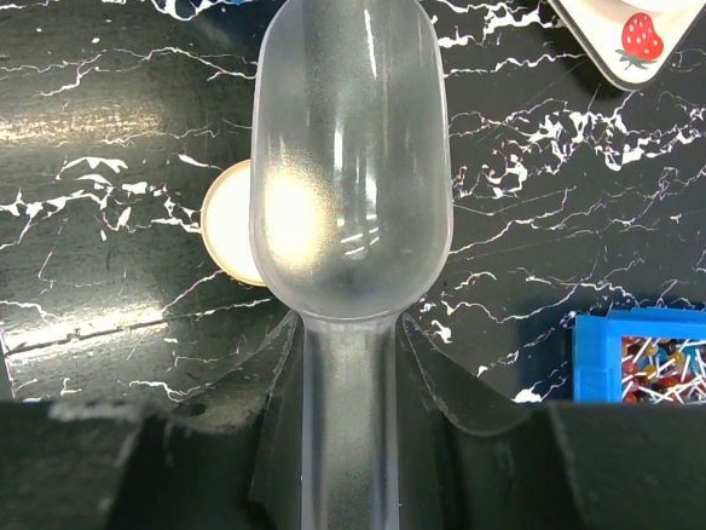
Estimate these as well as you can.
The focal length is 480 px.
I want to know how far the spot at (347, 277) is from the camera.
13.4 cm.

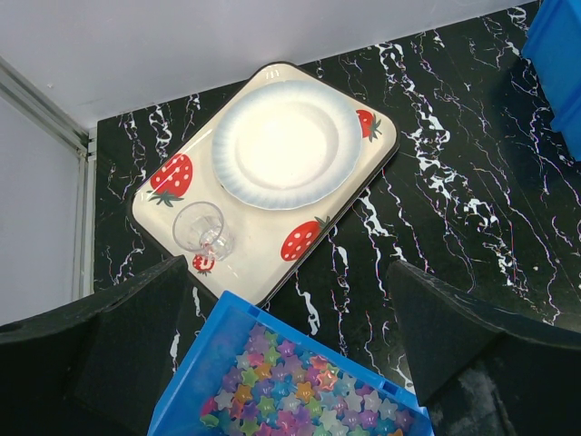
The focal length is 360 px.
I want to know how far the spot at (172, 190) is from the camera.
52.4 cm.

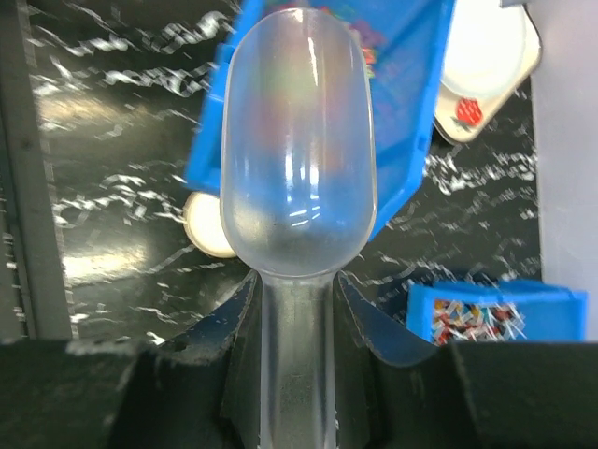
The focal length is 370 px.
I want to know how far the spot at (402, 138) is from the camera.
28.2 cm.

